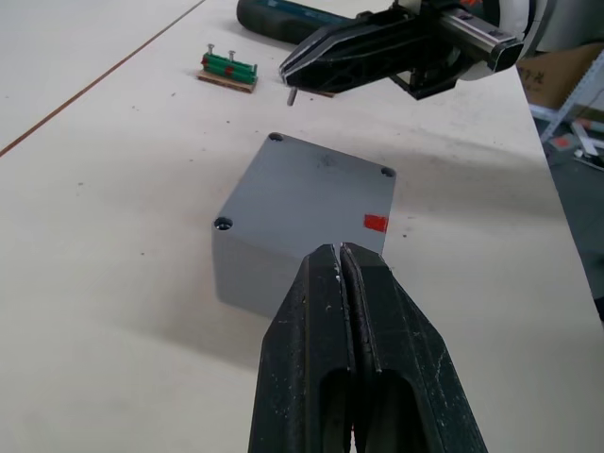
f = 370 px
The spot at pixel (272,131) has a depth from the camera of 28.6 cm.
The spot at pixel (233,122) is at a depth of 28.5 cm.
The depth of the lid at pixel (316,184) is 17.4 cm.
